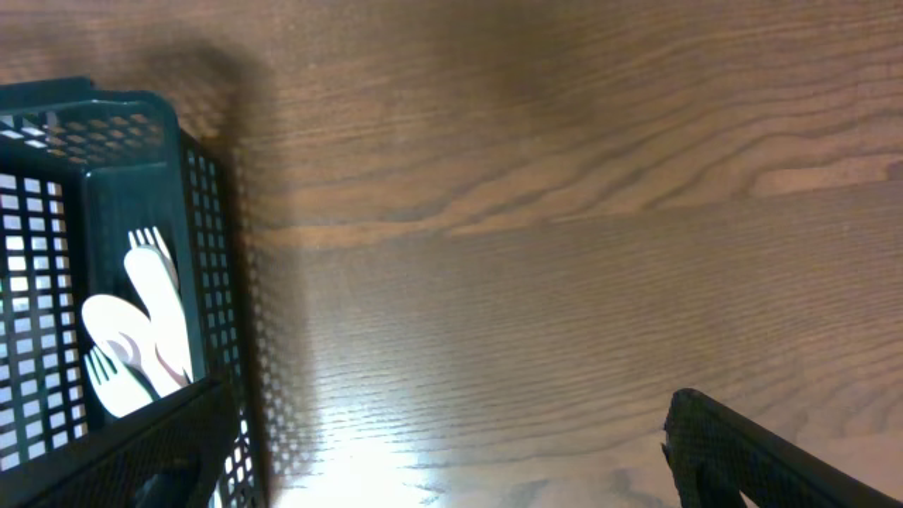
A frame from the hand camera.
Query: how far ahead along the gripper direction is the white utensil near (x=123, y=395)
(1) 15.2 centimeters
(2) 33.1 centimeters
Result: (1) 15.2 centimeters
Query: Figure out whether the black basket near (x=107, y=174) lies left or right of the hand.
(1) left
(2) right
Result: (1) left
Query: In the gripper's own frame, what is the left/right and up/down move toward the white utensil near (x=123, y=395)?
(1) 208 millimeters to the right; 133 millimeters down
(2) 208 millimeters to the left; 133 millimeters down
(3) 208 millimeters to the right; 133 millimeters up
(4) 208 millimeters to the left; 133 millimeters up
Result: (2) 208 millimeters to the left; 133 millimeters down
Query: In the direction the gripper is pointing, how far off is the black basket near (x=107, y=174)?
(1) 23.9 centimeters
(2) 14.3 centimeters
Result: (1) 23.9 centimeters
